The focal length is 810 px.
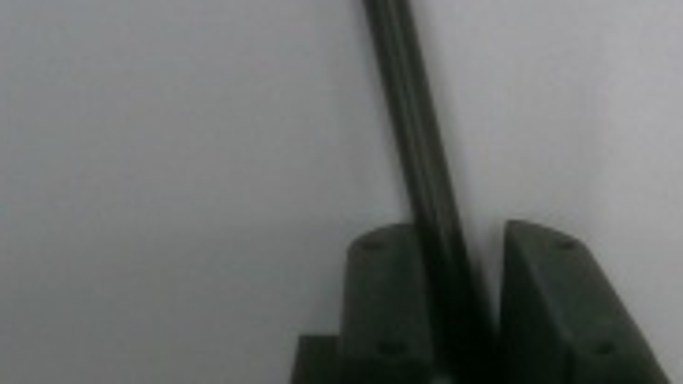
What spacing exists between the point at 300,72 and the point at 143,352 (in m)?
0.045

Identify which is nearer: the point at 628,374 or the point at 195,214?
the point at 628,374

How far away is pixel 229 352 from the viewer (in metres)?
0.115

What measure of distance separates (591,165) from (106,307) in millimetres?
70

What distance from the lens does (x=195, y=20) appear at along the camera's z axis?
110mm

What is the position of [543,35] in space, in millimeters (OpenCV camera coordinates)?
(27, -21, 107)

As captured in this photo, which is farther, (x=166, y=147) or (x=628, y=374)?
(x=166, y=147)

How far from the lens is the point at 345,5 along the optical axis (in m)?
0.109

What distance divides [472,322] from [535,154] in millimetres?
26

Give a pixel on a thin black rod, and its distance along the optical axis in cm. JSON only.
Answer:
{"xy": [397, 27], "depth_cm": 10.8}

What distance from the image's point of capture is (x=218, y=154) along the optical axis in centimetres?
11.2

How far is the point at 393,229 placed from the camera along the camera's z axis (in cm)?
9.6

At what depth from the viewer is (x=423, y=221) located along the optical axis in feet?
0.315

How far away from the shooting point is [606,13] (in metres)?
0.106

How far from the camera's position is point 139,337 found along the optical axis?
116mm

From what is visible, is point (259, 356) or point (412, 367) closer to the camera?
point (412, 367)

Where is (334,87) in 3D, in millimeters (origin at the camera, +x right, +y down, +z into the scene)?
(-1, -14, 110)

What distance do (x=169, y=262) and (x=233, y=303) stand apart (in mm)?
11
